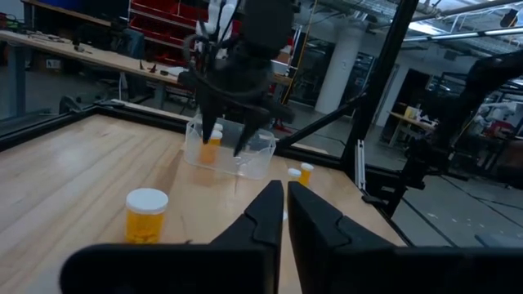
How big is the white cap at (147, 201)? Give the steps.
True size ≈ 4.2 cm
Endpoints: (126, 201), (167, 201)
Size in pixels = 167 − 126 = 41 px
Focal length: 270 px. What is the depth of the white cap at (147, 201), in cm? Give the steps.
Depth = focal length × true size ÷ size in pixels = 270 × 4.2 ÷ 41 = 27.7 cm
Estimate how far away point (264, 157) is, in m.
0.573
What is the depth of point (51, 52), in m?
1.977
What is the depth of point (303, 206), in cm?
8.1
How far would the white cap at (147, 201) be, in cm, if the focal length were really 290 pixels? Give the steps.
Depth = focal length × true size ÷ size in pixels = 290 × 4.2 ÷ 41 = 29.7 cm
